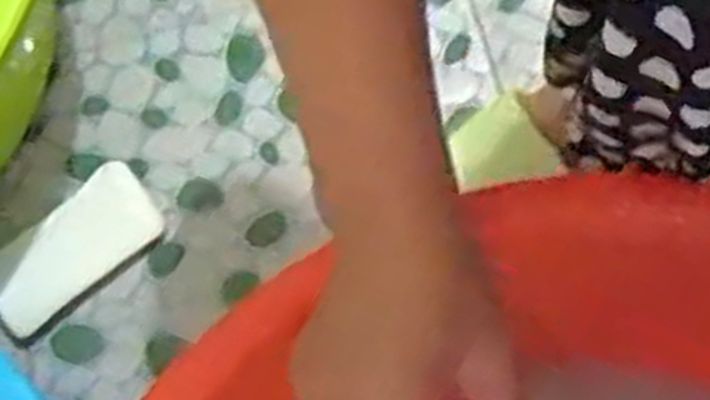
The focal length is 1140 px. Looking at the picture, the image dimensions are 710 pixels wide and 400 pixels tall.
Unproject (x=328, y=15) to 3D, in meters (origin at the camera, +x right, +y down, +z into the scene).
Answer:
(-0.010, -0.068, 0.418)

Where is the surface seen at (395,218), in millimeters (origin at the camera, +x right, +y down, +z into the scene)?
(15, 7, 425)

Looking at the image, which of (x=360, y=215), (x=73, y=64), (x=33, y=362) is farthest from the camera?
(x=73, y=64)

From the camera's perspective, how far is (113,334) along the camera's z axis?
0.643 metres

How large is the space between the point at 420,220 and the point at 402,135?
0.032m

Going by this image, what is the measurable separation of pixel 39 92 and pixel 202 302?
0.168 metres

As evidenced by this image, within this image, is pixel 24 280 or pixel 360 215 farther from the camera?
pixel 24 280

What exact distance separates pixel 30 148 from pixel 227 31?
13.8cm

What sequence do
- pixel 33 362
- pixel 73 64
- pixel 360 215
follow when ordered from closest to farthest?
pixel 360 215 < pixel 33 362 < pixel 73 64

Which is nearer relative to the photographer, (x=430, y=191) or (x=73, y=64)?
(x=430, y=191)

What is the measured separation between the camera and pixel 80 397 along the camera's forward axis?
2.066ft

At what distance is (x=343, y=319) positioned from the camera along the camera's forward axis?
415 mm

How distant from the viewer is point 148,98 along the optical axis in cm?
69.7

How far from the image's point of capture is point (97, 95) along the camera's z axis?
69.8 centimetres

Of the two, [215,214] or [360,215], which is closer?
[360,215]

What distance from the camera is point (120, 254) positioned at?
65.7 centimetres

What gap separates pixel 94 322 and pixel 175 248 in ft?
0.202

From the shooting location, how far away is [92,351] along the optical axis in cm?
64.0

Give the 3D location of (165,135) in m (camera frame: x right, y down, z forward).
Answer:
(-0.113, -0.039, 0.683)

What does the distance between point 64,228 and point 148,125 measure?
0.081 m

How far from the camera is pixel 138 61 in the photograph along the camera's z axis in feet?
2.315

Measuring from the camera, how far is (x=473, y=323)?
0.417 meters

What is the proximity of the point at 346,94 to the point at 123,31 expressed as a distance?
0.327 meters
